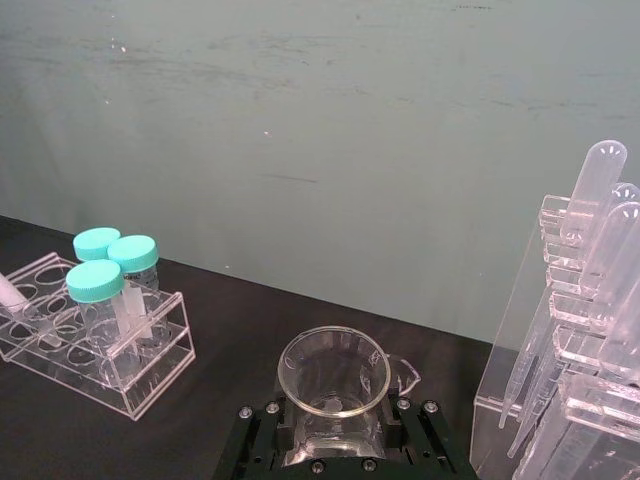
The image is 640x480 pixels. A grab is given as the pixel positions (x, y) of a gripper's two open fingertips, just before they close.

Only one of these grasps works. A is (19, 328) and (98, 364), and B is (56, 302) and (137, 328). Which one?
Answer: B

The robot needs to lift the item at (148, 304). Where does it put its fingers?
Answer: [[62, 302], [174, 267]]

